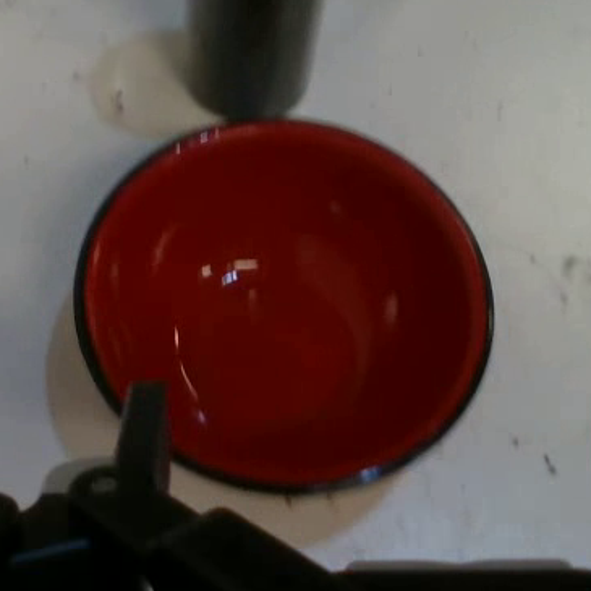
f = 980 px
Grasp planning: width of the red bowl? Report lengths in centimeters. Close to 15.7 centimetres.
